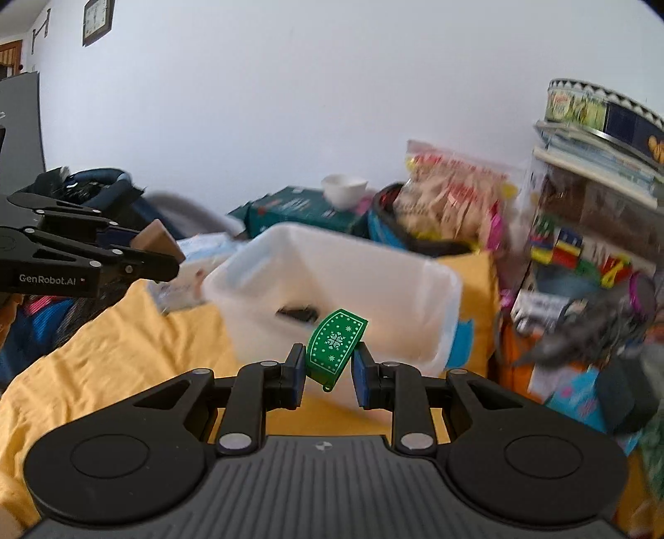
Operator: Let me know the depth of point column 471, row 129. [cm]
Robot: 57.6 centimeters.
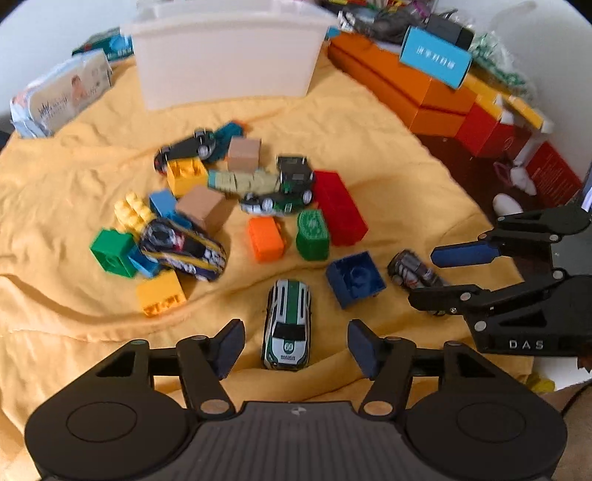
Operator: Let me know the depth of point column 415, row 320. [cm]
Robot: 19.5 centimeters.
